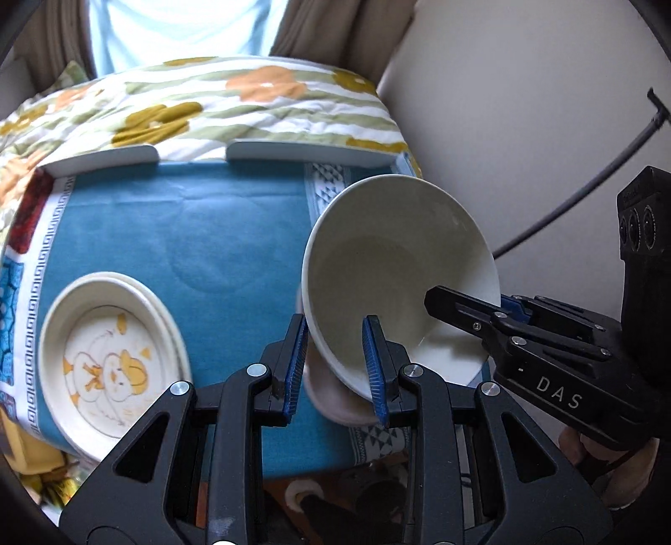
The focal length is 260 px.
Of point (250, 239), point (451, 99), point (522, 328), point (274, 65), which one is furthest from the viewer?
point (274, 65)

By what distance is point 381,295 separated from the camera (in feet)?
0.46

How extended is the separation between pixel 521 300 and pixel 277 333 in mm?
213

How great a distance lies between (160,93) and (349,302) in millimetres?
979

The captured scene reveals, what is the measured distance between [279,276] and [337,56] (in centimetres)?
125.7

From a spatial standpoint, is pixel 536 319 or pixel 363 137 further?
pixel 363 137

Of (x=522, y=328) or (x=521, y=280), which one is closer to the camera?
(x=522, y=328)

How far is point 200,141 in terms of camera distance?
21.03 inches

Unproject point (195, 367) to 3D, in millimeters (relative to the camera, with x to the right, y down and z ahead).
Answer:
(-132, 105, 201)

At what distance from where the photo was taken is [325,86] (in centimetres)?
81.1

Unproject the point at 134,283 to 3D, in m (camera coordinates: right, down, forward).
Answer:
(-0.188, 0.025, 0.186)

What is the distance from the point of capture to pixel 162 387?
164 millimetres

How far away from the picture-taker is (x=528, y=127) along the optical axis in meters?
0.44

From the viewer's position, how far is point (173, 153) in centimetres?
49.3

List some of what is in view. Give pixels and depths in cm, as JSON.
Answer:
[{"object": "large white bowl", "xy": [399, 268], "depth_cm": 14.3}, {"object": "tray table", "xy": [269, 151], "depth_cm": 32.7}]

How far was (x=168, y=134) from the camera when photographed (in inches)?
21.04

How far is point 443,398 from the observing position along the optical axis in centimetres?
6.1

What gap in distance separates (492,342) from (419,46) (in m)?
1.18
